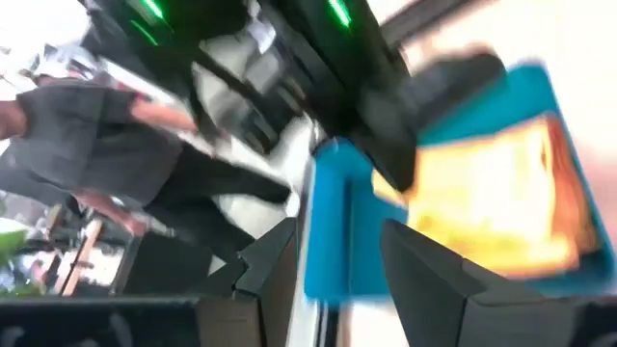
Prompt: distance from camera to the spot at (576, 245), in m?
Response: The spot at (576, 245) lies at roughly 0.203 metres from the camera.

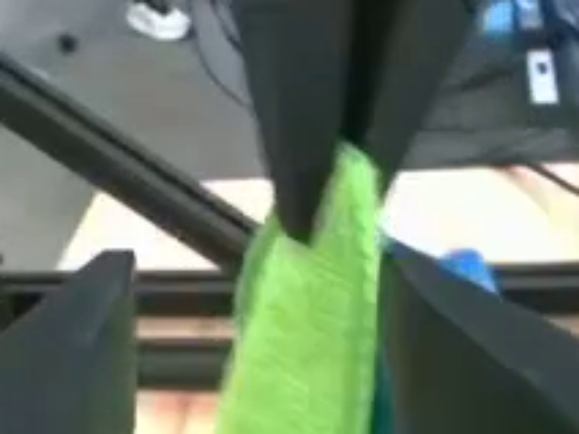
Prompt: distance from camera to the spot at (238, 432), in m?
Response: The spot at (238, 432) lies at roughly 0.126 metres from the camera.

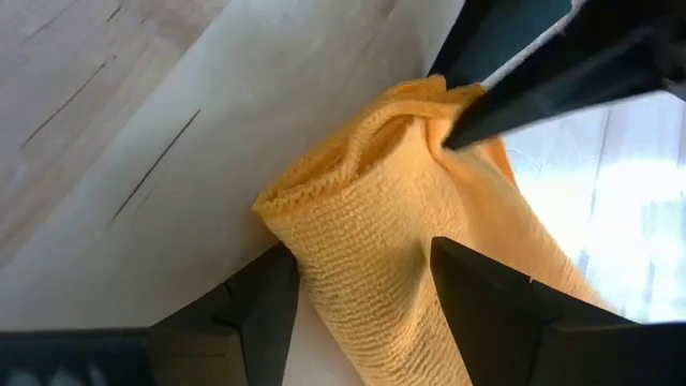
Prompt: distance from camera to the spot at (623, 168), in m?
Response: The spot at (623, 168) lies at roughly 0.258 metres from the camera.

